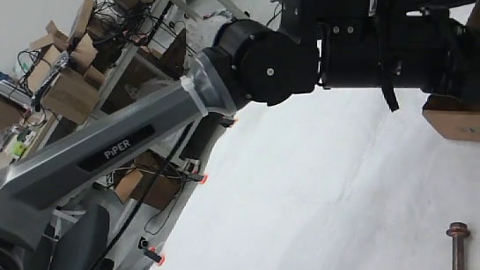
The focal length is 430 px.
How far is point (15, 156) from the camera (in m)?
2.612
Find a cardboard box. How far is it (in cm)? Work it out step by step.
Location: (71, 98)
Endpoints: (61, 114), (84, 79)
Size in the image = √((84 − 61)² + (114 − 79)²) = 42 px
Real size ≈ 20.0 cm
Distance = focal length × real size / size in the image = 430 × 20.0 / 42 = 204.8 cm
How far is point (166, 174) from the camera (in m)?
2.556
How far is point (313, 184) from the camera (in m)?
0.592
